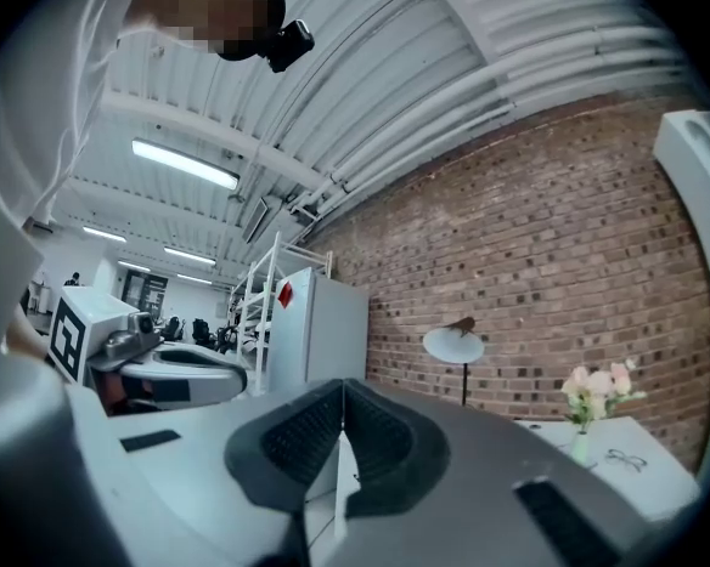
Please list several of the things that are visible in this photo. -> Gripper jaws, flowers, glasses, brick wall, ceiling lights, white shelving
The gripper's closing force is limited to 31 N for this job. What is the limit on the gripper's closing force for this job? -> 31 N
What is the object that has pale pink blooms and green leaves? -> It is a bunch of flowers in a vase.
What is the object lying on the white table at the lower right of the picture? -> It is a pair of eyeglasses.
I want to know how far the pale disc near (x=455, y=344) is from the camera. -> 1.3 feet
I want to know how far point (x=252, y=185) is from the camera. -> 6.4 feet
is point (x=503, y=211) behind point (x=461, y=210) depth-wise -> nope
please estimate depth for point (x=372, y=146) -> 4.0 feet
